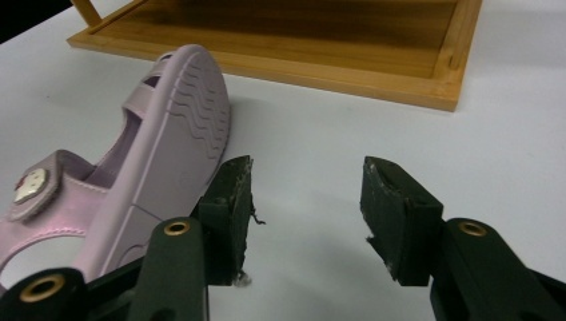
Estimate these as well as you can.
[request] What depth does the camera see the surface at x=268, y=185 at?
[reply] 0.182 meters
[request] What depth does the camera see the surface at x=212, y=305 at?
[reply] 0.141 meters
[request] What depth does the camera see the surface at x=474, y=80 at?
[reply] 0.211 meters
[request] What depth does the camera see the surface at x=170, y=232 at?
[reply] 0.068 meters
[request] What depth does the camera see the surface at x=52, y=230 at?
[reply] 0.112 meters
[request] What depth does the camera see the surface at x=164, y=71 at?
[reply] 0.151 meters
